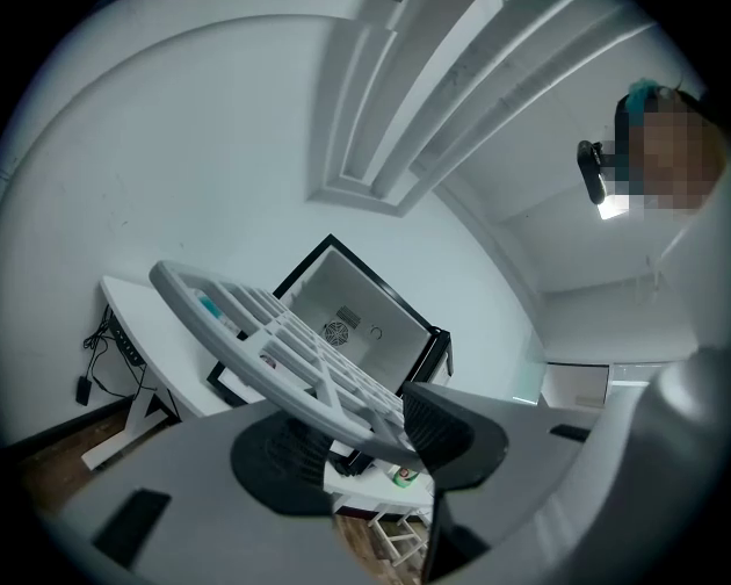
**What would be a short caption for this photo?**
Robot gripper holding a grey rack

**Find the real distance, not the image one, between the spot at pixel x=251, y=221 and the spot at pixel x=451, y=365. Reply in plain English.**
The direct distance between the spot at pixel x=251, y=221 and the spot at pixel x=451, y=365 works out to 44.1 inches.

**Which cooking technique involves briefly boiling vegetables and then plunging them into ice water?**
Blanching

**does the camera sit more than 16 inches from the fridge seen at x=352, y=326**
yes

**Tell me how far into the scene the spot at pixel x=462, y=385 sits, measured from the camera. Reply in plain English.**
Along the camera's viewing axis, the spot at pixel x=462, y=385 is 45.0 inches out.

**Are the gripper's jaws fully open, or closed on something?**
Closed on something

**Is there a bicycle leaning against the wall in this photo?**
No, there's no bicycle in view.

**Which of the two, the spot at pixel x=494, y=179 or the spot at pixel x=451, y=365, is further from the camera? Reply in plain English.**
Of the spot at pixel x=494, y=179 and the spot at pixel x=451, y=365, the one sitting further away is the spot at pixel x=494, y=179.

